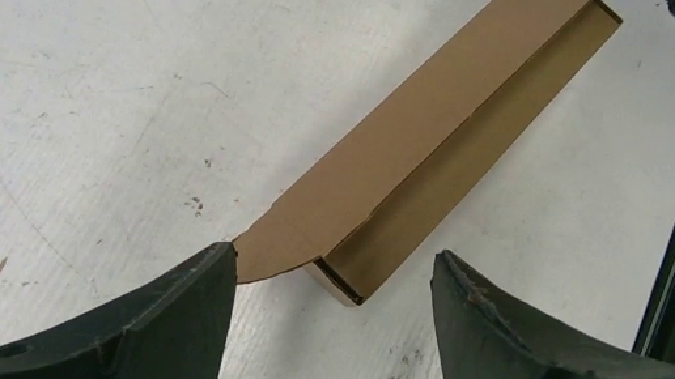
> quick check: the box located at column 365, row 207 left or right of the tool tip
right
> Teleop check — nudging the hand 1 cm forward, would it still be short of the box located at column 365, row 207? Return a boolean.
true
